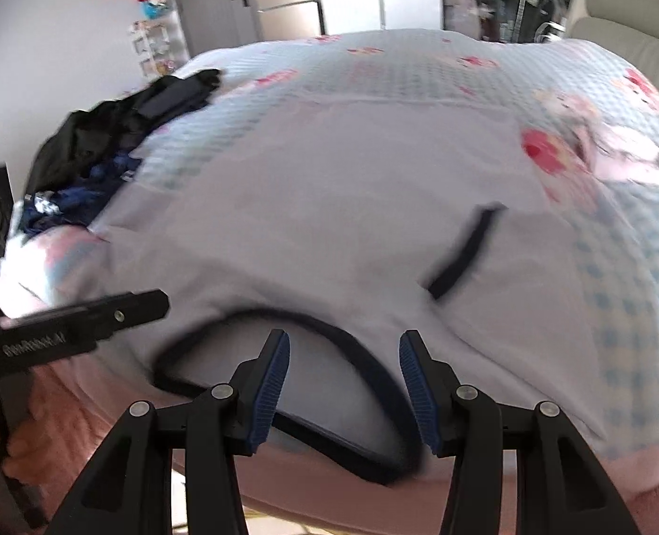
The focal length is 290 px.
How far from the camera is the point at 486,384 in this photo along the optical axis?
0.132m

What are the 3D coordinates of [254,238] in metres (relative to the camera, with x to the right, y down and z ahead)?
(-0.058, -0.023, 0.219)

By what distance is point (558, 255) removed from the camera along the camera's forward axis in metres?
0.154

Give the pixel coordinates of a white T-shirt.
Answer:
(324, 201)

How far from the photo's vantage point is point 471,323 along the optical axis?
0.492ft

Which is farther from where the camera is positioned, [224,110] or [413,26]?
[413,26]

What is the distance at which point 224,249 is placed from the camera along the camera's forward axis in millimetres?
210

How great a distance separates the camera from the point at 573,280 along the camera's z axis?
14.5cm

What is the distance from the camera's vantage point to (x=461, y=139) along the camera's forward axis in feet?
1.000

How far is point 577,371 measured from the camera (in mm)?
118

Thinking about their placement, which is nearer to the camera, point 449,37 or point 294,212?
point 294,212

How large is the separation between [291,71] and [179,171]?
509 millimetres

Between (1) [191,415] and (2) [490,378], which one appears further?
(2) [490,378]

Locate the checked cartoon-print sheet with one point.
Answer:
[650, 248]

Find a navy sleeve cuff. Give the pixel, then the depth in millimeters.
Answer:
(461, 253), 161 millimeters

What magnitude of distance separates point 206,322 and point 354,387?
103 millimetres

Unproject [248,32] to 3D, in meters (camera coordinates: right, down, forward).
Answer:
(-0.746, -2.068, 1.864)

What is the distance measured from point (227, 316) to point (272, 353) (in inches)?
3.55

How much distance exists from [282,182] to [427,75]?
0.479 meters

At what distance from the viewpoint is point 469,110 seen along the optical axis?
1.194ft
